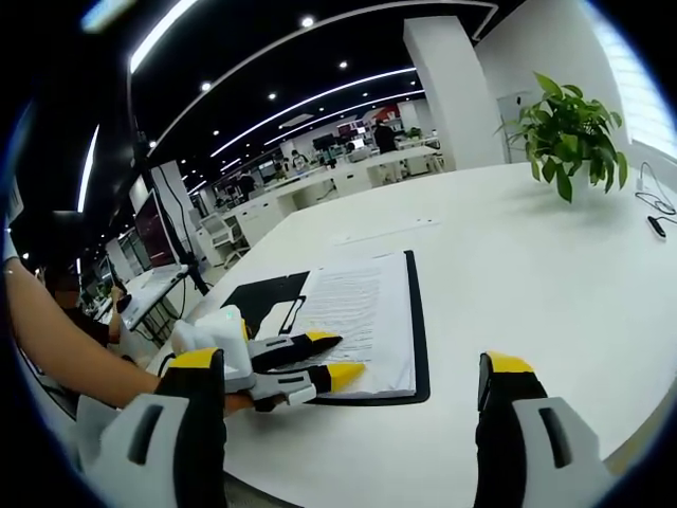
> Could you estimate how far the page near (364, 306) is from the camera? Use inches.
approx. 13.3 inches
> In this image, is the point at (507, 147) over 68 inches away from the camera?
yep
> What is the depth value of the point at (493, 329)? Use inches.
approx. 8.8 inches
